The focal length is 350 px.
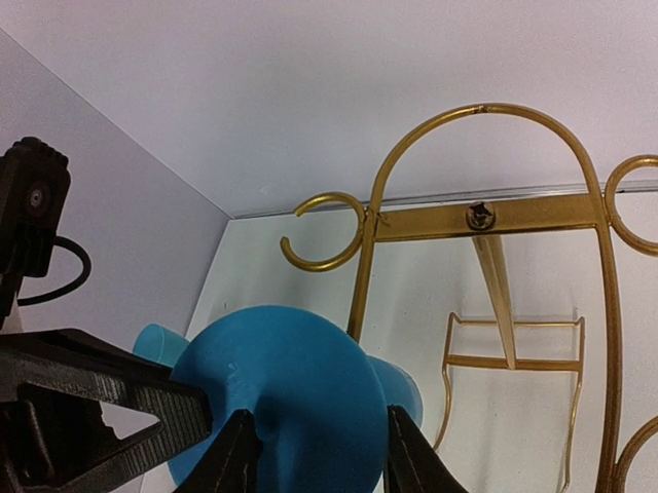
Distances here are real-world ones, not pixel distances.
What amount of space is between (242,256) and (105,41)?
46.7cm

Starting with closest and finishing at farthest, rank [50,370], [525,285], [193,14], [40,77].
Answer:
[50,370], [193,14], [525,285], [40,77]

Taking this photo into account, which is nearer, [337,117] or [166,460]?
[166,460]

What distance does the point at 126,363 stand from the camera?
0.364 feet

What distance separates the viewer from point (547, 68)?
0.283 meters

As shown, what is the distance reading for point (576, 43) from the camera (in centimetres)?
24.4

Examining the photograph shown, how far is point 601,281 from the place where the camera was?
328mm

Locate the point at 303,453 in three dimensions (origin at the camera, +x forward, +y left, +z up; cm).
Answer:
(8.5, 0.5, -5.6)

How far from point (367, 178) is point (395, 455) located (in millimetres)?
497

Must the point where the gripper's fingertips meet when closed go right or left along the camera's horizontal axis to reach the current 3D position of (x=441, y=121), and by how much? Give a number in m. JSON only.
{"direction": "right", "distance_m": 0.050}

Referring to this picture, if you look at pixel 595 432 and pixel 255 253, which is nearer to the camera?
pixel 595 432

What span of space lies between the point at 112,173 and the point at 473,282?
2.024ft

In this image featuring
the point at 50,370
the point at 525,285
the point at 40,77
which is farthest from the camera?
the point at 40,77

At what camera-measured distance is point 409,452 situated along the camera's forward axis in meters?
0.068

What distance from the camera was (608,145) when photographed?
332mm

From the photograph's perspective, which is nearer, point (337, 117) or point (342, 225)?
point (337, 117)

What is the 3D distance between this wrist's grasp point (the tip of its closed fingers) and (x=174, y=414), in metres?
0.045

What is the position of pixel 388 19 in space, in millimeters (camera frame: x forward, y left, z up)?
(296, -66, 226)

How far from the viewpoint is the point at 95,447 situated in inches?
3.99

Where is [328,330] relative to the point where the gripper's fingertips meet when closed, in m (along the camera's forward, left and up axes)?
(0.000, -0.002, 0.030)

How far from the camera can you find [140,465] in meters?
0.088

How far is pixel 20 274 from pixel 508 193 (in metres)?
0.534

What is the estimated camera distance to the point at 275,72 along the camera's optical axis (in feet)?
1.295

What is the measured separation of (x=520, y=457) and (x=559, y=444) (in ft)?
0.149

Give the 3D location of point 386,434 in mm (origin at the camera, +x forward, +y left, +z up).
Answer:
(79, -16, -47)

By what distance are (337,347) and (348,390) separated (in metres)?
0.012

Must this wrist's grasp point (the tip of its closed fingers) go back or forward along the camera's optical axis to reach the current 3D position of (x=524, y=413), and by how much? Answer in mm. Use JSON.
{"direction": "forward", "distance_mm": 222}
